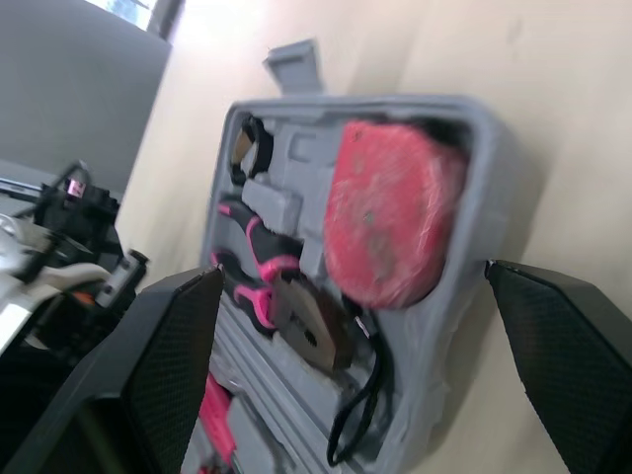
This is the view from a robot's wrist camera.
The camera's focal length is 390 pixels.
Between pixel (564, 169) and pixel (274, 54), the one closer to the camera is pixel (564, 169).
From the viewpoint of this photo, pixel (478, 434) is 10.6 cm away.
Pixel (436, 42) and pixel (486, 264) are 9.5 cm apart.
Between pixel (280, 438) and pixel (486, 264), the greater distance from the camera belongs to pixel (280, 438).
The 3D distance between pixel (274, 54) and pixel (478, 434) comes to 15.9 cm.
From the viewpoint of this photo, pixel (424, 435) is 11.2 cm away.
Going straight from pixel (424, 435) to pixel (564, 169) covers 8.3 cm.
